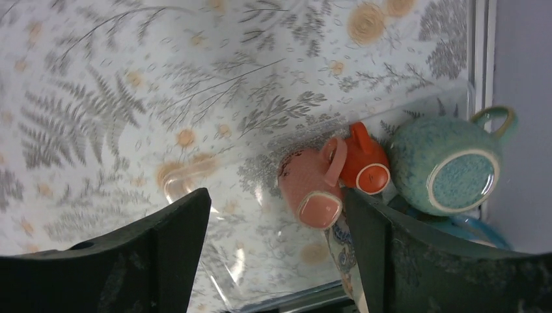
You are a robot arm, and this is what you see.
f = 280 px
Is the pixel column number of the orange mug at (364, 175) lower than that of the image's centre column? No.
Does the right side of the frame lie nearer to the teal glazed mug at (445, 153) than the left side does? Yes.
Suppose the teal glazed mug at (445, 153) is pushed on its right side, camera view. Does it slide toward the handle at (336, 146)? Yes.
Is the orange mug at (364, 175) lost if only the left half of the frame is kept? Yes.
